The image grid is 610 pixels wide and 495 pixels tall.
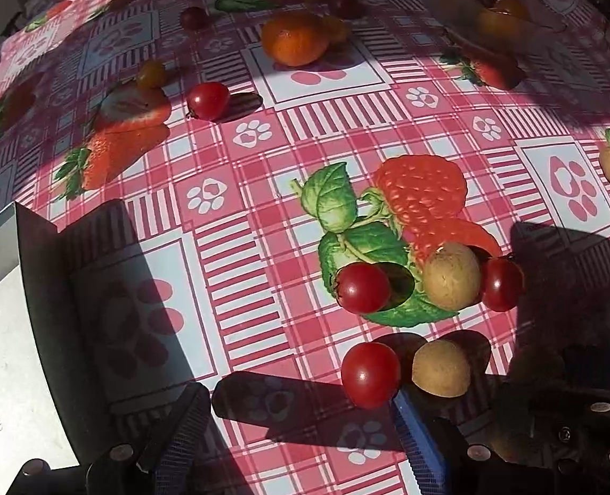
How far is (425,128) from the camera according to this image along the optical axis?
0.523 feet

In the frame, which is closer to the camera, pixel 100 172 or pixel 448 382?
pixel 448 382

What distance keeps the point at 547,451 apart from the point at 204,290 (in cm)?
17.7

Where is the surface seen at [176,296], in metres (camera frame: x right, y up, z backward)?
(-0.054, -0.019, -0.130)

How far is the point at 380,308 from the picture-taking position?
11.9 centimetres

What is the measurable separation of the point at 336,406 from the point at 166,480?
7.0 cm

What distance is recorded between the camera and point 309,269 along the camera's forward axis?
0.437 feet

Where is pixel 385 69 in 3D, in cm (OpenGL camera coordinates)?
(4.8, 11.0, -17.6)

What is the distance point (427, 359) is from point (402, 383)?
2.1cm

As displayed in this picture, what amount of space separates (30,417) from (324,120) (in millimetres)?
214

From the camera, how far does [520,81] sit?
182mm

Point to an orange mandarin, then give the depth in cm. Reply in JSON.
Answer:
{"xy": [295, 38], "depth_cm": 15.1}

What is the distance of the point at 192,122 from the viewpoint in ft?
0.535

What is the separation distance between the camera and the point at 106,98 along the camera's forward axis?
175 millimetres

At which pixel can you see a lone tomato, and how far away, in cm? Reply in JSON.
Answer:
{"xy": [208, 101], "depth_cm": 14.8}

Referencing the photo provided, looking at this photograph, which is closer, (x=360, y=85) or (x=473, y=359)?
(x=473, y=359)

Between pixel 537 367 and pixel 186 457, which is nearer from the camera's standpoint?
pixel 186 457

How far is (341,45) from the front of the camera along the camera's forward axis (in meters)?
0.185

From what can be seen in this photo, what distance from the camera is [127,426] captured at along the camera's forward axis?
110mm
